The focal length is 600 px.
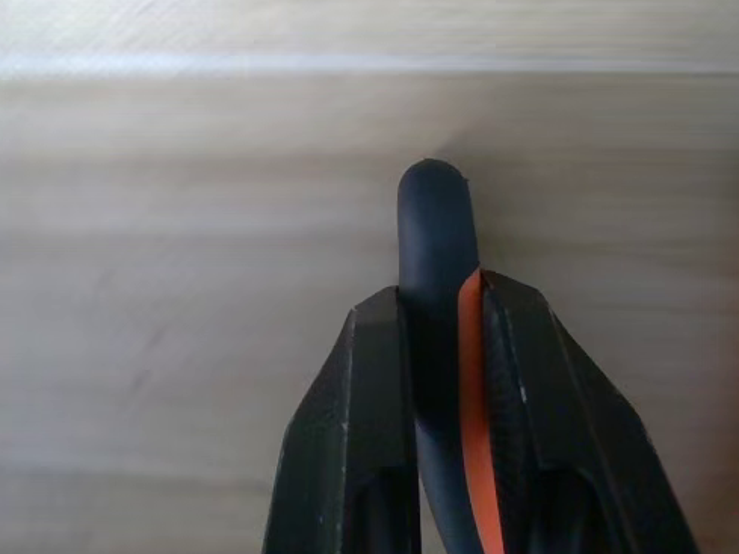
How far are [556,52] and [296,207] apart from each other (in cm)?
5.4

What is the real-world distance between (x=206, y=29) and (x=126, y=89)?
0.02 m

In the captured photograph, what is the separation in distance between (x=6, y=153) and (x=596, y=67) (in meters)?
0.11

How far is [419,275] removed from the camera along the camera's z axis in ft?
0.30

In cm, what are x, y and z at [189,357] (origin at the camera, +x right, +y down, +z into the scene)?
(-3.3, 1.5, 11.2)

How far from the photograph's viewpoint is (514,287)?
8.9cm

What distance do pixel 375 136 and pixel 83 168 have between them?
55mm

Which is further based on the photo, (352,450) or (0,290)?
(0,290)

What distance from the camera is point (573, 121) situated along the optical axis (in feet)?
0.34

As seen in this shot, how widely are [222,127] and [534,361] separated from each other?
0.07m

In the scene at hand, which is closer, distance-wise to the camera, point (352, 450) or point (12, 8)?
point (352, 450)

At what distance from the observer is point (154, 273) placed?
0.368 feet

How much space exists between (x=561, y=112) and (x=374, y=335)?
53mm

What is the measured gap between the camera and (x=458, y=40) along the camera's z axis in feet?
0.34

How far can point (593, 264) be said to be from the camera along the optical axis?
104 millimetres

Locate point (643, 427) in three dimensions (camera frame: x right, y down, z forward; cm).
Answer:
(3.1, 1.7, 6.6)

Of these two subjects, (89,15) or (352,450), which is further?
(89,15)

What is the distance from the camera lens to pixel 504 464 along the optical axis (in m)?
0.08

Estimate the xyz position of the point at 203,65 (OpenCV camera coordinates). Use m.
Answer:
(-0.030, -0.039, 0.108)

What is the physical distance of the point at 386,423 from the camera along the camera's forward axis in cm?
6.8

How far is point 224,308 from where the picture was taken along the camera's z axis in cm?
11.1
